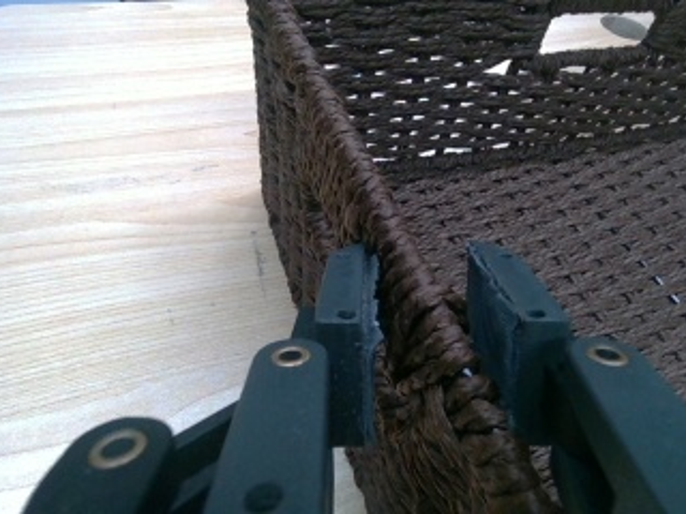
Which one is more distant from the lens: the spot at (179,412) or the spot at (459,459)?
=> It's the spot at (179,412).
which one closer to camera, the spot at (151,187) or the spot at (461,371)?
=> The spot at (461,371) is nearer.
Please estimate how far the spot at (496,116) lies from the spot at (151,187). (in centimeters)
=> I'd say 19.6 cm.
Could you estimate how far the spot at (196,183) is from the camera? (in centimeters)
=> The spot at (196,183) sits about 26.6 cm away.
If you measured straight from the spot at (179,412) to the spot at (459,459) with a ruler, what would you get? (in centimeters)
=> About 14.7 cm apart.
What's the camera depth reading for the spot at (496,116)? (in centimeters)
=> Approximately 25.7 cm.
